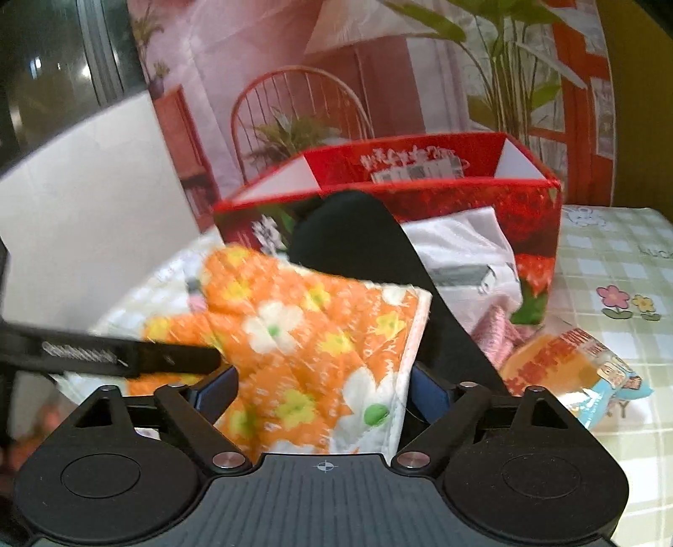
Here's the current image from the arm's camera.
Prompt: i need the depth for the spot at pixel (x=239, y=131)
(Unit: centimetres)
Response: Around 74.9 centimetres

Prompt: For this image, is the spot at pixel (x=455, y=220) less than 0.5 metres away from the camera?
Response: Yes

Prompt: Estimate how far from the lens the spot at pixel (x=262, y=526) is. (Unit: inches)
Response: Around 1.6 inches

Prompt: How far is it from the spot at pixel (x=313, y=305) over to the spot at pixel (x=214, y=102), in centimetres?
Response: Around 81.2 centimetres

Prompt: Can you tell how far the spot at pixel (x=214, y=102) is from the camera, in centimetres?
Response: Around 71.8 centimetres

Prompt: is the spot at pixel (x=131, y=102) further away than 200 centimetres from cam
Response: No

